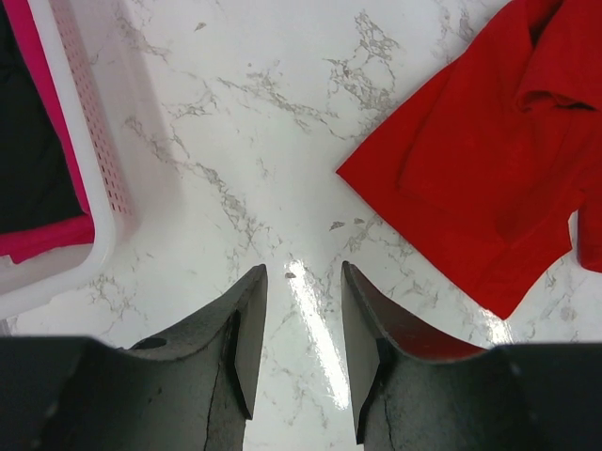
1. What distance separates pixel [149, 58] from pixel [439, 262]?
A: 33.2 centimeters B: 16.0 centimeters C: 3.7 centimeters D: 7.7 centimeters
A: 33.2 centimeters
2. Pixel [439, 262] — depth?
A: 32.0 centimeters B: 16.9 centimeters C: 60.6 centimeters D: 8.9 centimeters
A: 32.0 centimeters
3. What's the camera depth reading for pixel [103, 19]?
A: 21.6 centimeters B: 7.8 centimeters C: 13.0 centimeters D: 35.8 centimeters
D: 35.8 centimeters
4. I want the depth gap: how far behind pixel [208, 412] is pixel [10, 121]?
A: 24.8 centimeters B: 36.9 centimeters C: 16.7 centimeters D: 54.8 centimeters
A: 24.8 centimeters
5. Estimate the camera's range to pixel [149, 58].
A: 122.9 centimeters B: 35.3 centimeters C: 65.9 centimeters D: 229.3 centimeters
B: 35.3 centimeters
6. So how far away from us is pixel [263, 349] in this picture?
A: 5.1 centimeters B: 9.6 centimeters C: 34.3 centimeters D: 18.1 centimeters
C: 34.3 centimeters
